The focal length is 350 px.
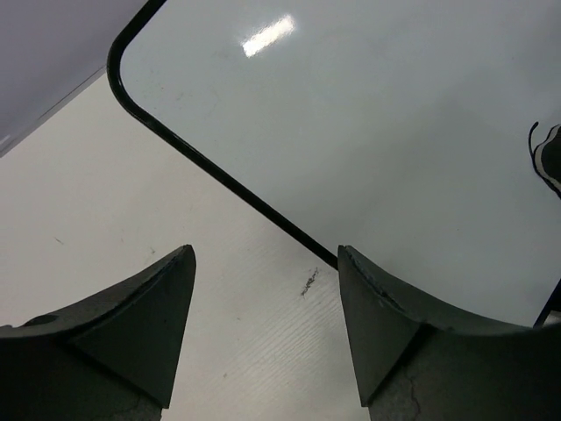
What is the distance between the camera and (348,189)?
0.196 metres

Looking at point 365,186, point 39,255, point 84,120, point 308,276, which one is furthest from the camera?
point 84,120

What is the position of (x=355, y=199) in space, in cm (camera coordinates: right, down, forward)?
(4.4, -0.9, 19.8)

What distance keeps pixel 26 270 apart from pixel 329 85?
40.8cm

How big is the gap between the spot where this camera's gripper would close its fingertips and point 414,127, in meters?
0.120

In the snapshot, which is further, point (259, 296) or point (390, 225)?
point (259, 296)

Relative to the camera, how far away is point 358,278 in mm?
116

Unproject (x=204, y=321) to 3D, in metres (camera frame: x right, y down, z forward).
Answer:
(-0.067, 0.097, 0.312)

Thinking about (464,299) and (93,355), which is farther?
(464,299)

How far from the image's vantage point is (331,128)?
0.626ft

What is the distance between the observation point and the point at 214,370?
0.966 ft

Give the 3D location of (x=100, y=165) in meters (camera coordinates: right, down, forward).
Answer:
(-0.218, -0.060, 0.419)

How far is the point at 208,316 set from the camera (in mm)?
313

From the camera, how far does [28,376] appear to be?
0.054 metres

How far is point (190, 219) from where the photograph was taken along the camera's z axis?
0.354 metres

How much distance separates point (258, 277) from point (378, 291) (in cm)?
22.3

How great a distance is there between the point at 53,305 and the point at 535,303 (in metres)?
0.440

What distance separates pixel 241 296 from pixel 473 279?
18.5 cm

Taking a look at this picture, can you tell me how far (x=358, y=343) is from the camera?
0.383 feet

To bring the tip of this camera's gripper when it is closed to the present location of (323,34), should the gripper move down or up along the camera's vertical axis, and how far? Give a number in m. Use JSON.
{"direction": "up", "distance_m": 0.114}

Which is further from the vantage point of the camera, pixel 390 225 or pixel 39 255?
pixel 39 255

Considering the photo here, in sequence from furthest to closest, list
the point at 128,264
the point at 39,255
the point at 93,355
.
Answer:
the point at 39,255, the point at 128,264, the point at 93,355

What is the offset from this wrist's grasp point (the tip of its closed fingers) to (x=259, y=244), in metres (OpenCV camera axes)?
(-0.012, 0.010, 0.172)

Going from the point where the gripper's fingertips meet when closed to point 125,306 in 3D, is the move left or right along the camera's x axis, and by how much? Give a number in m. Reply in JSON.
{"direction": "left", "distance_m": 0.033}

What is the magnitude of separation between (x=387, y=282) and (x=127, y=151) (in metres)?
0.391

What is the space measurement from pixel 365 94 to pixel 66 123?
43.9 cm

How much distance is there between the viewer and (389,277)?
0.107 m
